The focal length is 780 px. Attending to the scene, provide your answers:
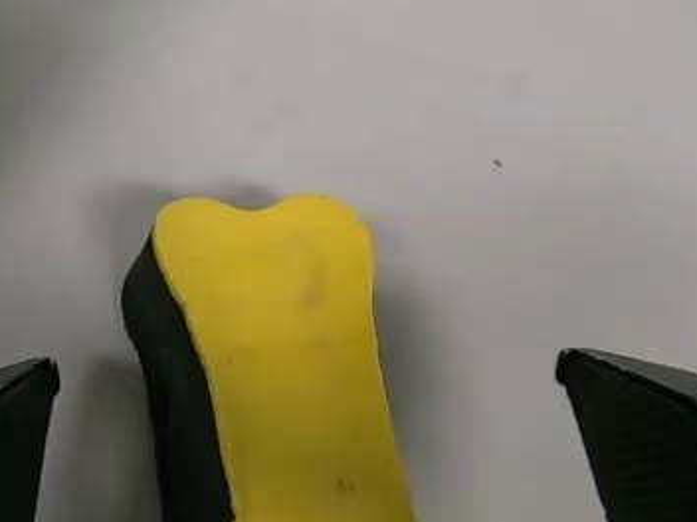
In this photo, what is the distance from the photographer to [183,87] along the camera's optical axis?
0.401 feet

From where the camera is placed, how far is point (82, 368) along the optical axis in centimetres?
11.2

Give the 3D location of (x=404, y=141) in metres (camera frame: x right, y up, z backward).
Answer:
(0.009, 0.020, -0.137)

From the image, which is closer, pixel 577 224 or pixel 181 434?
pixel 181 434

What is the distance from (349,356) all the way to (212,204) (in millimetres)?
28

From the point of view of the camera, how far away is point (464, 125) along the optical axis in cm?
14.2

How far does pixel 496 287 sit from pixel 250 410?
57mm

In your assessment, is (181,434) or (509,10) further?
(509,10)

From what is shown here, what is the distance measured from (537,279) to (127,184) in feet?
0.238

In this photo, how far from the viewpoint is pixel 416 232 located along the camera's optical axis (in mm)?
136

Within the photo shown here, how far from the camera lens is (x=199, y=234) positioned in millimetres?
104

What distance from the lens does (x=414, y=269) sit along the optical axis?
0.135m

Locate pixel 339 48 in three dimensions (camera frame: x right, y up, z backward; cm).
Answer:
(-0.2, 3.5, -13.4)

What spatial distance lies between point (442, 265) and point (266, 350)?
1.77 inches

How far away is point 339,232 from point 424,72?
0.138 ft

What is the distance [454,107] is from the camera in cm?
14.1

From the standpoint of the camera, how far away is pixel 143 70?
0.392 ft

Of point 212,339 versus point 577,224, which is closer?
point 212,339

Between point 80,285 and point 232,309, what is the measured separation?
0.089 ft

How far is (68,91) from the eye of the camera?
0.114 m

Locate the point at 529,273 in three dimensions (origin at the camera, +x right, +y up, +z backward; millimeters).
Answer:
(31, -2, -142)
